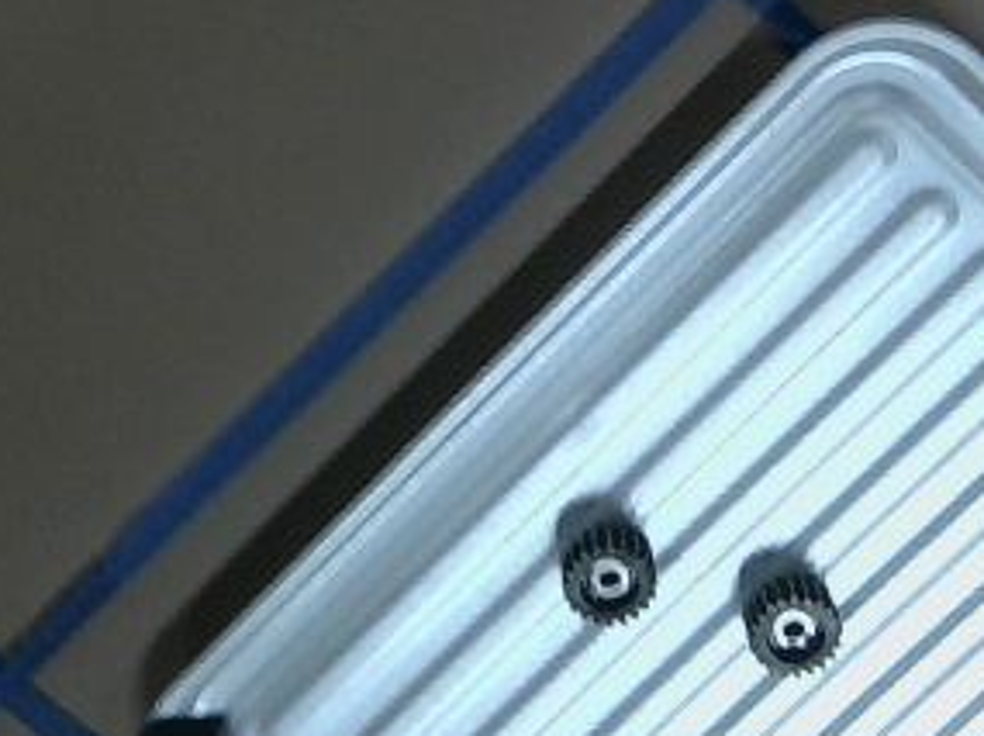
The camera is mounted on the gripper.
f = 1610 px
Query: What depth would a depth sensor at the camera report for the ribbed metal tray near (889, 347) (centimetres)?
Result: 36.3 centimeters.
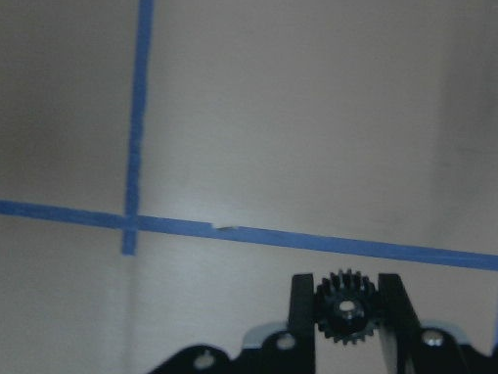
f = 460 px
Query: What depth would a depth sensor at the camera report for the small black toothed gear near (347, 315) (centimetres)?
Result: 13.4 centimeters.
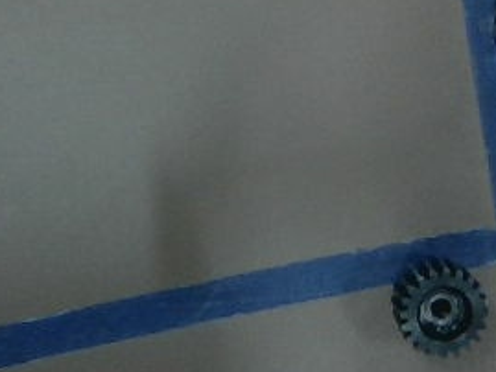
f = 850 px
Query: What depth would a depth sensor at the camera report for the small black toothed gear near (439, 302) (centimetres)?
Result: 20.4 centimeters.
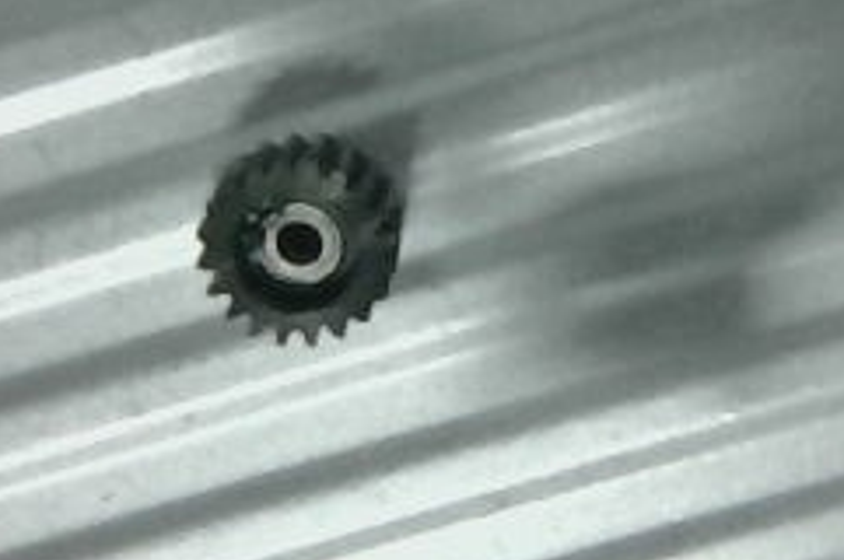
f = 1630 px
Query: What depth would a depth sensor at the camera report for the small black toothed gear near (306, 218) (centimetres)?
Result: 17.3 centimeters.
